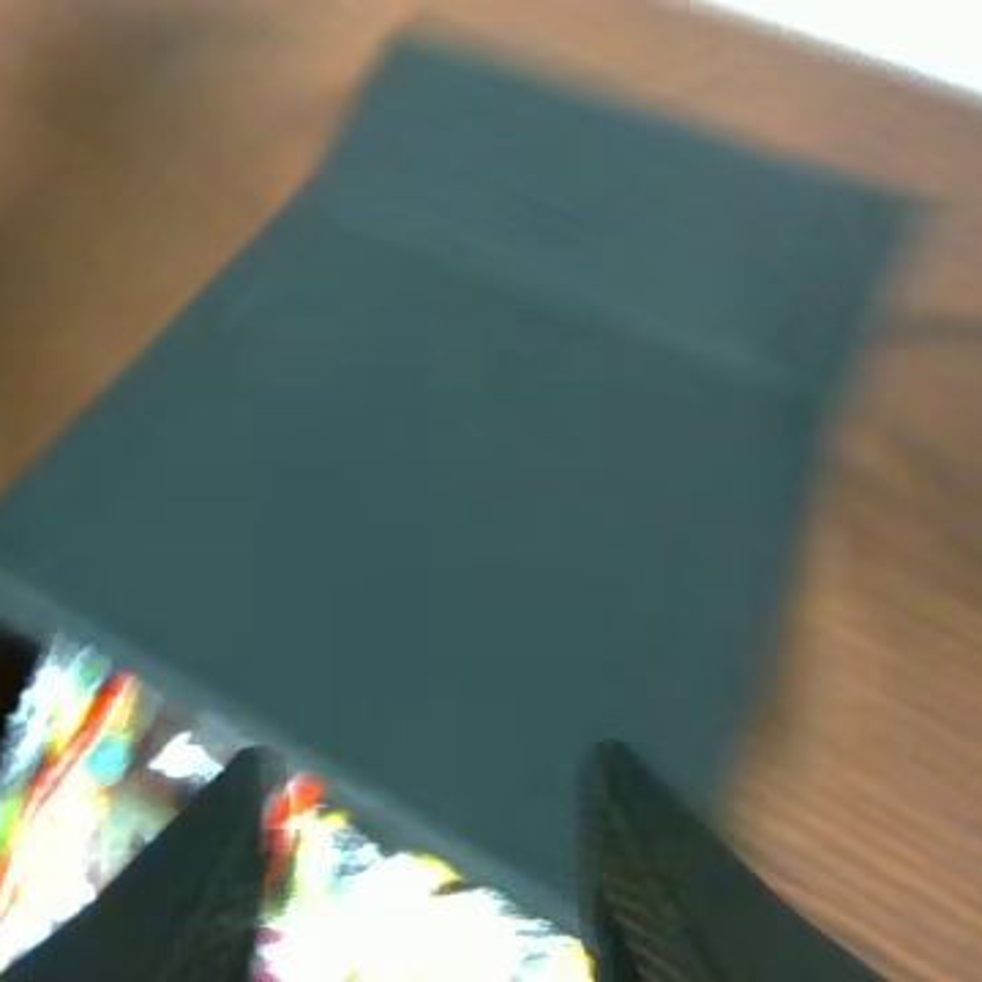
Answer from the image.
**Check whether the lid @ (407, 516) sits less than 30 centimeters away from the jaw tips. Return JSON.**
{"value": true}

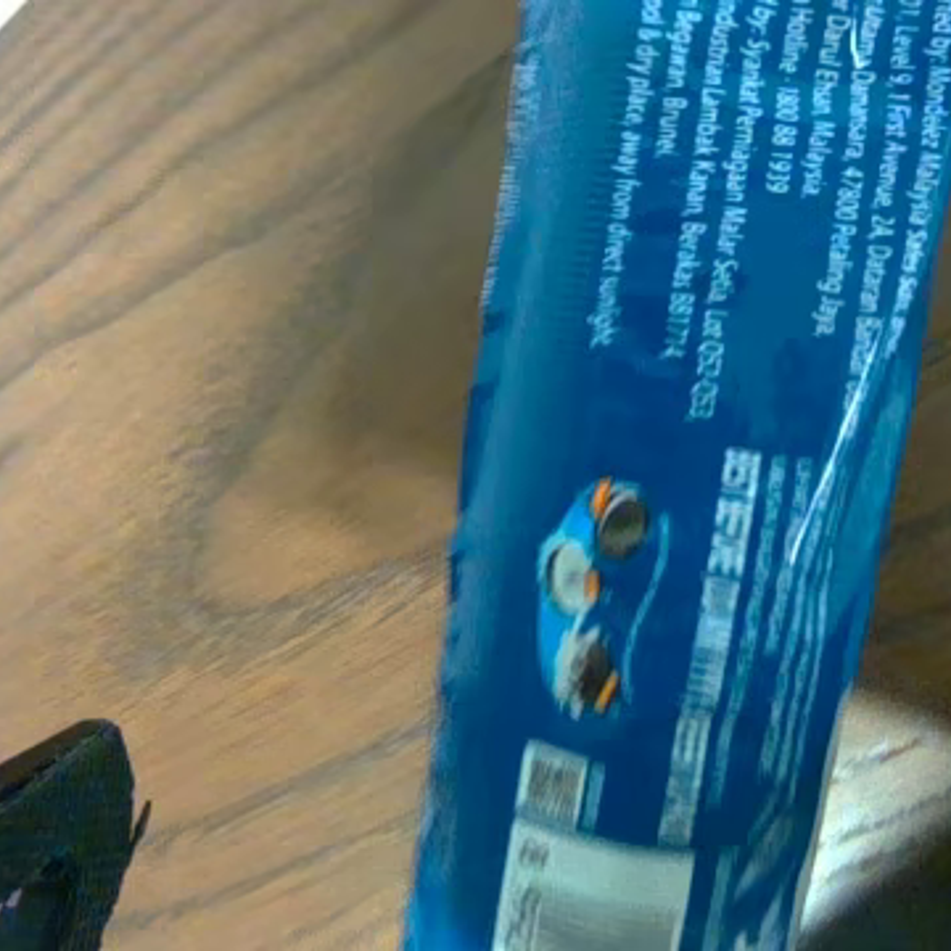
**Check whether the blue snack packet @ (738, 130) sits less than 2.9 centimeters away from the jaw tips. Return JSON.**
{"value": false}

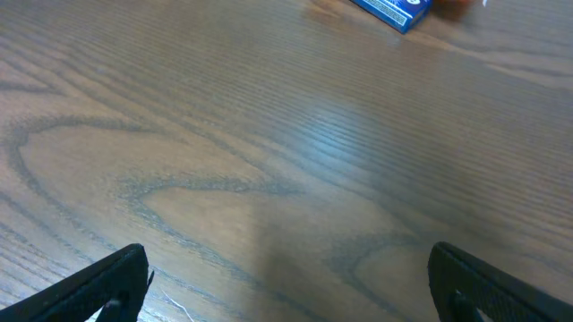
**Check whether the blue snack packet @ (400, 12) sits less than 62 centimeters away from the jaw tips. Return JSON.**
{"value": true}

